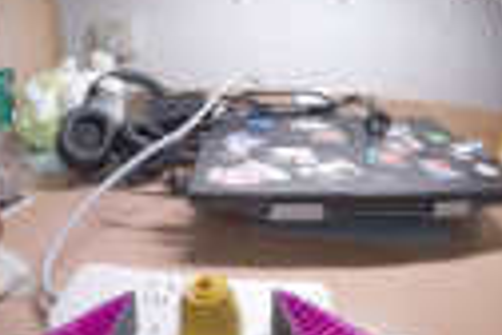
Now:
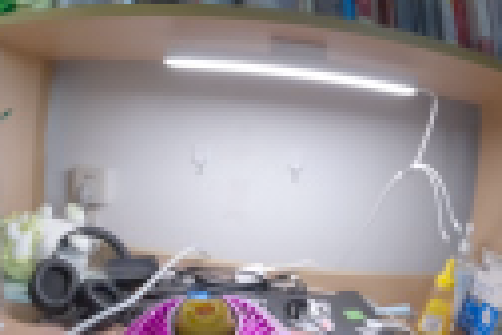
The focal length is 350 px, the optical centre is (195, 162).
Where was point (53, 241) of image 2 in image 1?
[81, 92]
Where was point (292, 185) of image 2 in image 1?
[340, 9]
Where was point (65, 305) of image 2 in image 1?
[103, 157]
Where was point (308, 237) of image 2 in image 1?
[364, 66]
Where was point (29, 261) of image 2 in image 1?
[55, 118]
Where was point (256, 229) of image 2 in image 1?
[307, 59]
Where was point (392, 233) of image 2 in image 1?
[449, 65]
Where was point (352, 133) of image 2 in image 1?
out of view
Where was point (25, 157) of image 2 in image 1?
[39, 19]
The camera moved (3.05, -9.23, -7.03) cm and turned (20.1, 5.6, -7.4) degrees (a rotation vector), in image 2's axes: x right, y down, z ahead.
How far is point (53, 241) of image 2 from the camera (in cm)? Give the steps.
Same point in image 1: (81, 92)
Lens distortion: too large to triangulate
Depth by eye ≈ 56.0 cm
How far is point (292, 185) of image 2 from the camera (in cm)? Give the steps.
Same point in image 1: (340, 9)
Lens distortion: too large to triangulate
Depth by eye ≈ 78.0 cm
